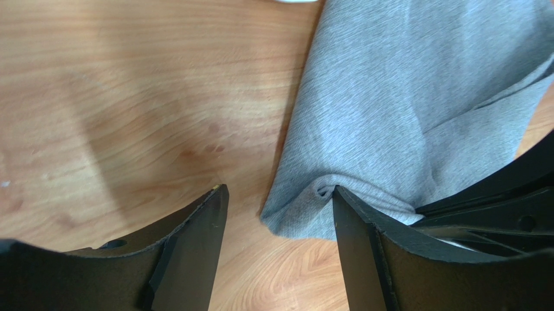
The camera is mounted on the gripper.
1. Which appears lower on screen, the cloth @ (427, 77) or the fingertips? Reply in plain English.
The fingertips are lower in the camera image.
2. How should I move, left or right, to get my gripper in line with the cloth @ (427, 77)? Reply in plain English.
Right, that's it.
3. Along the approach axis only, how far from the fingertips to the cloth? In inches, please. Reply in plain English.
Roughly 3.4 inches ahead of the tips.
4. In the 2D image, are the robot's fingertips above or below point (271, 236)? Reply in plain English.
In the 2D image, the robot's fingertips are above point (271, 236).
